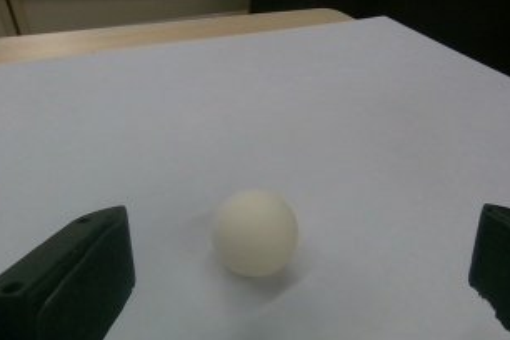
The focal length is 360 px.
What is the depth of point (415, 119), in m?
0.312
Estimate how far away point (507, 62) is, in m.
0.766
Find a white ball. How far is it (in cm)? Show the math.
Position in the image: (257, 230)
Opposite edges: (255, 189), (255, 277)
Apparent span = 277 − 189 = 88 px
True span ≈ 3.9 cm
Distance from the camera = focal length × true span ÷ apparent span = 360 × 3.9 ÷ 88 = 16.0 cm
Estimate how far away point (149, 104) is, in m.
0.267
